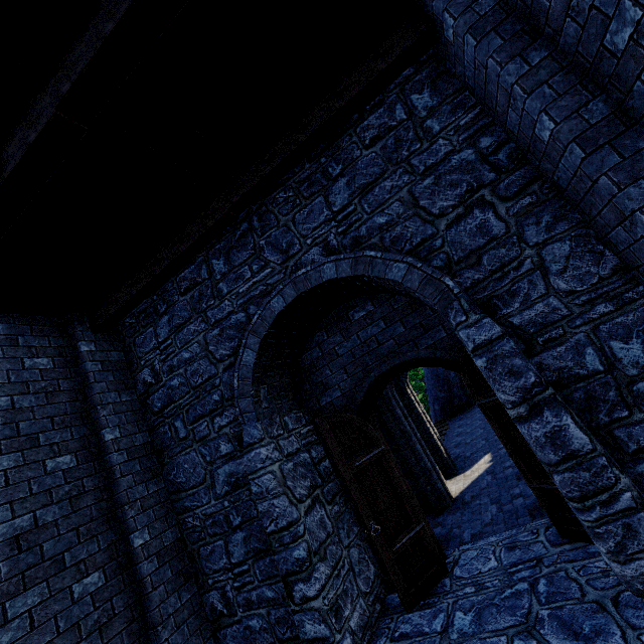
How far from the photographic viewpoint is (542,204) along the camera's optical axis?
10.8 feet

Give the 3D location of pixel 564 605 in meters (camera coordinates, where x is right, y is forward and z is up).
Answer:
(2.33, 3.10, -2.72)

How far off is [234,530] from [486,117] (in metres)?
6.06

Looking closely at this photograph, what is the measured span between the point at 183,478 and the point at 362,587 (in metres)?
2.97

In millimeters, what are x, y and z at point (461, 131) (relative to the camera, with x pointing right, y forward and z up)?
(1591, 3676, 2177)

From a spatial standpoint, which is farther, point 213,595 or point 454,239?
point 213,595

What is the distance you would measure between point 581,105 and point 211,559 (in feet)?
21.8

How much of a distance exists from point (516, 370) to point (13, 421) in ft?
19.5

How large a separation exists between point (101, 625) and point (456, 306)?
5477 mm

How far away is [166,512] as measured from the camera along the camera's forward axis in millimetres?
4848

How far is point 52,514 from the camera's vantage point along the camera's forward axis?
3941 millimetres

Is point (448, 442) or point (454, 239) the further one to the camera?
point (448, 442)

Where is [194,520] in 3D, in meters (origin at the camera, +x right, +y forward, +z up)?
(-1.89, 4.78, -2.95)

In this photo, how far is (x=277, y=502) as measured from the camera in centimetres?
400

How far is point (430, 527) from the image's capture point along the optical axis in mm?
4957

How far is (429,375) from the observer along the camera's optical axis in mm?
18297

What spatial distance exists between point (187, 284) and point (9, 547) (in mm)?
3735

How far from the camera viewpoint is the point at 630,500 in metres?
2.64

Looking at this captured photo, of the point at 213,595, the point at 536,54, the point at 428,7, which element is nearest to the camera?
the point at 536,54

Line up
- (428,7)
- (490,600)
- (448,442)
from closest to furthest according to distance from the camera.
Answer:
(428,7) < (490,600) < (448,442)

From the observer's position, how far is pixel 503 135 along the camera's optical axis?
3490 millimetres

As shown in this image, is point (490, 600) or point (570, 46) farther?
point (490, 600)

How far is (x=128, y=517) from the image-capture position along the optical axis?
174 inches
